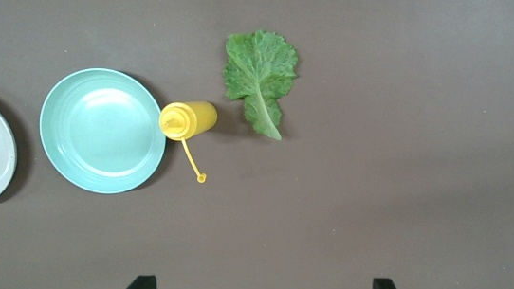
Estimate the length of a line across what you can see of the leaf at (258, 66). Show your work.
Real span ≈ 13.9 cm
Edges: (246, 119), (267, 32)
Span in the image = √((267 - 246)² + (119 - 32)²) = 89 px
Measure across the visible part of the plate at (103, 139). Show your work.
Real span ≈ 19.8 cm
Edges: (102, 68), (102, 192)
Span in the image = 192 - 68 = 124 px
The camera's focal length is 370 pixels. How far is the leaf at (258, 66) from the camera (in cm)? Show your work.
Depth = focal length × real span / span in the image = 370 × 13.9 / 89 = 57.8 cm
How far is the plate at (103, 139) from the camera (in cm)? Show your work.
Depth = focal length × real span / span in the image = 370 × 19.8 / 124 = 59.1 cm
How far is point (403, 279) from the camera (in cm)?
64.2
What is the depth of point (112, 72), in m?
0.56
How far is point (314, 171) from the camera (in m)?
0.61
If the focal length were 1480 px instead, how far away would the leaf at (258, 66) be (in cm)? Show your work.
Depth = focal length × real span / span in the image = 1480 × 13.9 / 89 = 231.1 cm
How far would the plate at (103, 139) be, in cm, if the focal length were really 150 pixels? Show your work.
Depth = focal length × real span / span in the image = 150 × 19.8 / 124 = 24.0 cm
